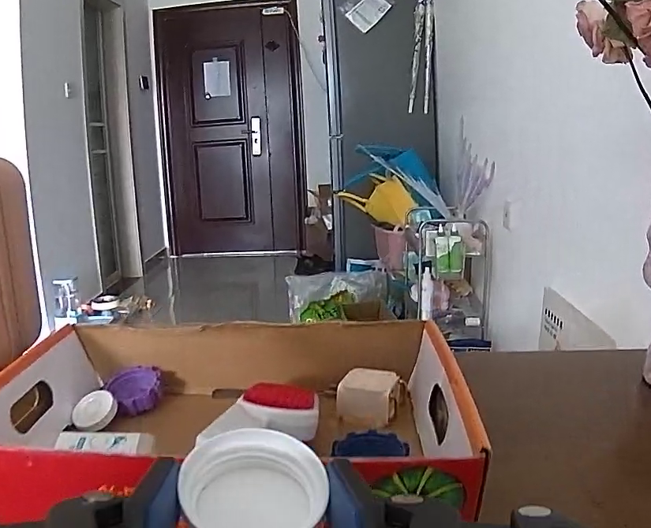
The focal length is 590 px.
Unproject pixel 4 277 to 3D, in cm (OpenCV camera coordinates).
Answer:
(-31.6, 0.7, 52.2)

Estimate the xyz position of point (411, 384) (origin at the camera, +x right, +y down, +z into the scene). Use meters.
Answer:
(0.076, 0.104, 0.503)

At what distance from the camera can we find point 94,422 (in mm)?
437

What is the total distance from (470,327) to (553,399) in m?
1.617

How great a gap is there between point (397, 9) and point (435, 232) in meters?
1.504

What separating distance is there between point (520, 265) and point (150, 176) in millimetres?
3441

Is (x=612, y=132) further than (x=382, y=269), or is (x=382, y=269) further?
(x=382, y=269)

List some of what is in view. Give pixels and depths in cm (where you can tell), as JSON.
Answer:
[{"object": "red-and-white brush", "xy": [275, 408], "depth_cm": 36.5}, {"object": "white jar lid", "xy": [252, 495], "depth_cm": 13.1}, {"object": "blue lid", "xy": [370, 448]}, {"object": "purple lid", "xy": [137, 388], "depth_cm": 47.8}, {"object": "wooden block", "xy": [366, 396], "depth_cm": 45.3}]

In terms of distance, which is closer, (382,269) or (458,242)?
(458,242)

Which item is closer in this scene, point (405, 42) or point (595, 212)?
point (595, 212)

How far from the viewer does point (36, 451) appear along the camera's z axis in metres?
0.283

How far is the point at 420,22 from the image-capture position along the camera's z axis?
2.864m

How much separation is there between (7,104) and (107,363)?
251.4cm

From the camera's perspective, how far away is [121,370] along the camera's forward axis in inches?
20.31

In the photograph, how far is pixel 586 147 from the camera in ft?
4.058

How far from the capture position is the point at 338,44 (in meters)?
2.915

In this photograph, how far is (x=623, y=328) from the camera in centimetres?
107.2

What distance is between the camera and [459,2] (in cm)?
227.0
